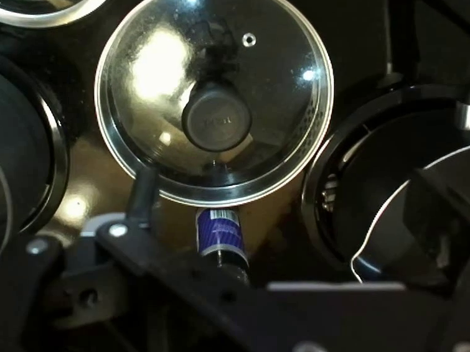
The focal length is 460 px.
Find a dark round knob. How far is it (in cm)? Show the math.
Location: (215, 119)
Opposite edges: (201, 148), (233, 88)
Size in the image = sqrt((233 - 201)^2 + (148 - 88)^2) = 68 px
Actual size: about 5.2 cm
Distance from the camera = focal length * actual size / size in the image = 460 * 5.2 / 68 = 35.2 cm
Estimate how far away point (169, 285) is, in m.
0.09
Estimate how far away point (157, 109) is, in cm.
42.7
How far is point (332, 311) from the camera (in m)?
0.09
